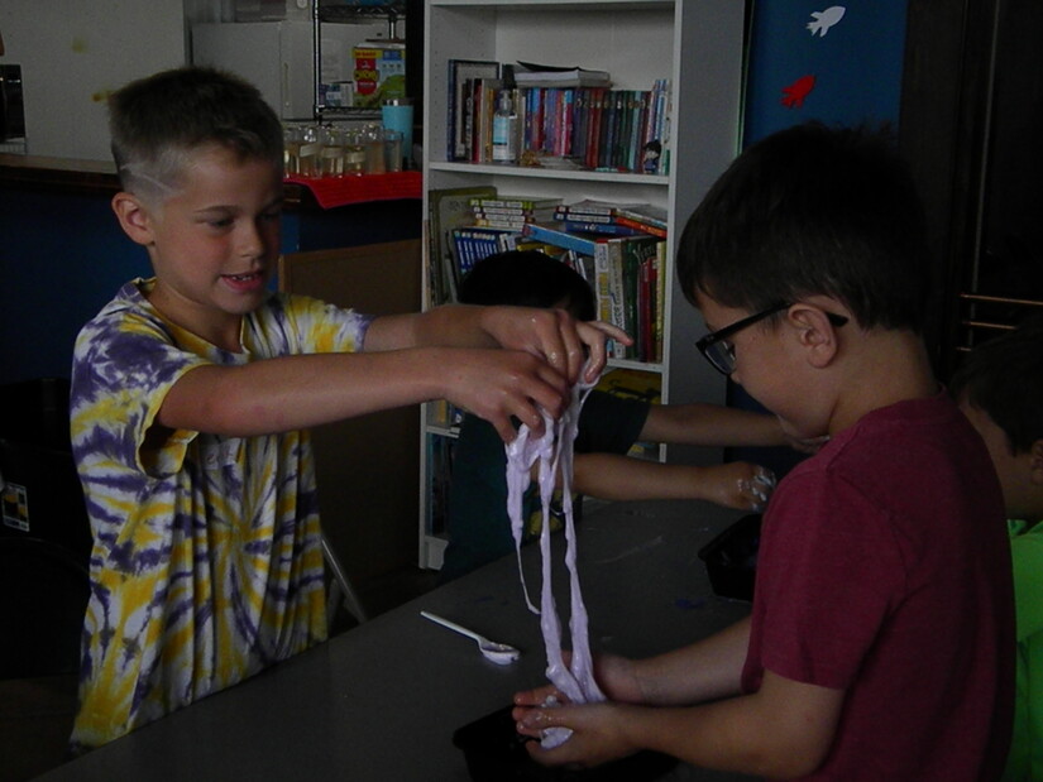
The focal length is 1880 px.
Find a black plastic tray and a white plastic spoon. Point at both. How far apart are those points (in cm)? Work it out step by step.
Black plastic tray: pixel (733, 559), depth ~ 246.6 cm
White plastic spoon: pixel (483, 642), depth ~ 226.2 cm
Gap across the image ~ 33.4 cm
Depth gap = 246.6 - 226.2 = 20.4 cm
Straight-line distance = sqrt(gap across the image**2 + depth gap**2) = sqrt(33.4**2 + 20.4**2) = 39.1 cm
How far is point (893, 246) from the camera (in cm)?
193.5
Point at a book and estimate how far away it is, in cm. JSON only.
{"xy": [441, 235], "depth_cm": 389.8}
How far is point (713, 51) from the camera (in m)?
3.557
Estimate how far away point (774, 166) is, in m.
1.952
